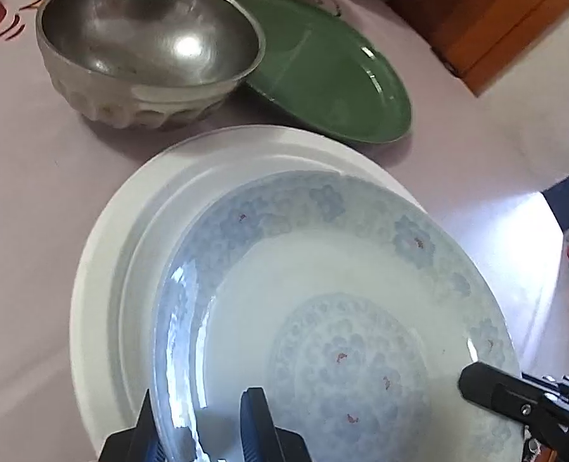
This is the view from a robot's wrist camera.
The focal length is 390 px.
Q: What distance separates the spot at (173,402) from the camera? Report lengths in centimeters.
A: about 9.7 cm
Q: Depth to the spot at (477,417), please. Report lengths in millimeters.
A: about 158 mm
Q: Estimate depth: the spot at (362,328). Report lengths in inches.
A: about 6.3 in
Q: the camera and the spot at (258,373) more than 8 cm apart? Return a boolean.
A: true
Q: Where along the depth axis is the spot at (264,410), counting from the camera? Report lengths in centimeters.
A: about 9.9 cm
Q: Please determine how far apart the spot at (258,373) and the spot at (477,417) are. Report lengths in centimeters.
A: about 11.6 cm
